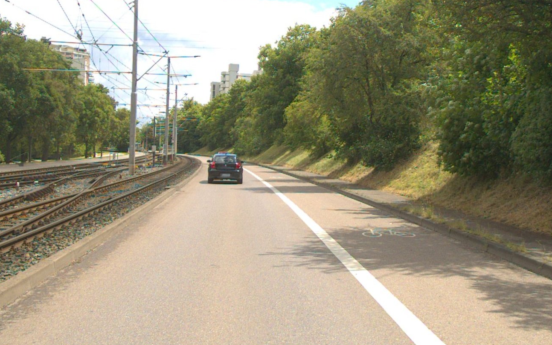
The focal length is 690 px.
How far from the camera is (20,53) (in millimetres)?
50614

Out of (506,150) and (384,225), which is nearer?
(384,225)

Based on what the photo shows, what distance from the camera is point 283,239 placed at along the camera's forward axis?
12607 mm

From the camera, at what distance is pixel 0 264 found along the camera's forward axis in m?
9.23

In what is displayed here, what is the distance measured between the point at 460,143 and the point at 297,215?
5.00 meters

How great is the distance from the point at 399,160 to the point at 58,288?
22880mm

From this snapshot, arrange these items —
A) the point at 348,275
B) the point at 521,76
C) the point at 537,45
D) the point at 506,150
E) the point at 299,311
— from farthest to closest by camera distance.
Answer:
the point at 506,150 → the point at 521,76 → the point at 537,45 → the point at 348,275 → the point at 299,311

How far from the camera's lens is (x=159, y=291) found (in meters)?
7.72

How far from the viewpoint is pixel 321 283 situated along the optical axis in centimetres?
831

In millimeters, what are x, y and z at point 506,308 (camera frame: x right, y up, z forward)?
(2327, -1310, 7047)

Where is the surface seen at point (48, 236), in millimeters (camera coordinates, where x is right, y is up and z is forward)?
(-4016, -1068, 12113)

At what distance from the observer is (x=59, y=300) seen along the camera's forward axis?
23.6 feet

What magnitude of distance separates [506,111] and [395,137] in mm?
13807

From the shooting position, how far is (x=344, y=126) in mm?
38666

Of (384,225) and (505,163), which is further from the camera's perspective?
(505,163)

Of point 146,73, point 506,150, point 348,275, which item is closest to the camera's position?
point 348,275

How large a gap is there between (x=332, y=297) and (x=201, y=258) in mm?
3159

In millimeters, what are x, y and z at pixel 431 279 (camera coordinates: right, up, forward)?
(1930, -1268, 8618)

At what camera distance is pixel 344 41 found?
30.3 metres

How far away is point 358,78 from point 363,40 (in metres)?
1.53

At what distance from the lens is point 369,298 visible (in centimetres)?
749

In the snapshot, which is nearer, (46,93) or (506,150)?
(506,150)

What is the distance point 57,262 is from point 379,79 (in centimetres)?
2494
